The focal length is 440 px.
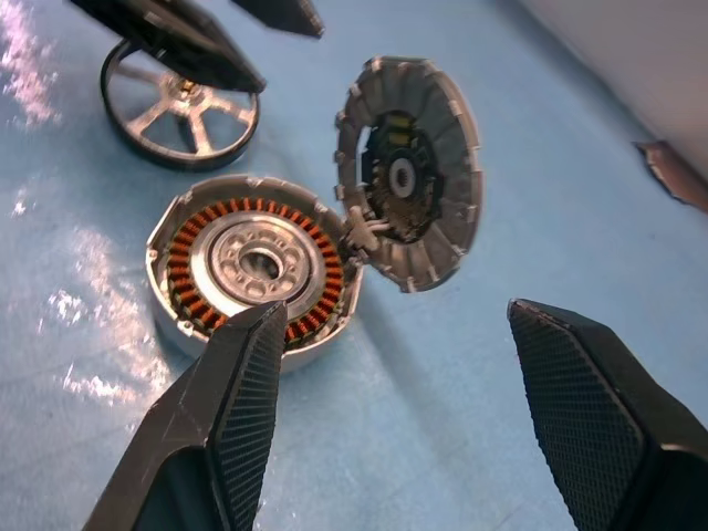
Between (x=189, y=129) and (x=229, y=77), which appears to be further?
(x=189, y=129)

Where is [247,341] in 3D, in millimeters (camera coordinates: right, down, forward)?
(-19, 14, 81)

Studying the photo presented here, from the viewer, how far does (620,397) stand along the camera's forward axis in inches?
2.59

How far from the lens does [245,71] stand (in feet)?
0.715

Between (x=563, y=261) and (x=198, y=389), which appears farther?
(x=563, y=261)

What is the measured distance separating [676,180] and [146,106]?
48.5 centimetres

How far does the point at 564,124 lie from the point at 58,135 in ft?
1.405

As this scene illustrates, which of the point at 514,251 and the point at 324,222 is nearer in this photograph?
the point at 324,222

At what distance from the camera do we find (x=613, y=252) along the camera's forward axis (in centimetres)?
34.2

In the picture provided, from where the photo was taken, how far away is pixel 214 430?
0.206 ft

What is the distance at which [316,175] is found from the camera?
28.5cm

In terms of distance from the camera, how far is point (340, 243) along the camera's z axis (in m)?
0.227

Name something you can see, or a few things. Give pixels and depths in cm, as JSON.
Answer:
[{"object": "lid", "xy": [408, 183], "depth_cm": 18.2}, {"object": "housing", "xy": [257, 267], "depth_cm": 20.2}]

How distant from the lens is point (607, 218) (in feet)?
1.200

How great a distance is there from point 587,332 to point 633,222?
36.2 cm

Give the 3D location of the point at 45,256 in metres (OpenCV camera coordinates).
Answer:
(-0.141, -0.004, 0.200)

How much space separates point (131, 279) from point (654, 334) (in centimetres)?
33.7

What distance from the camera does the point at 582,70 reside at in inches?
20.40
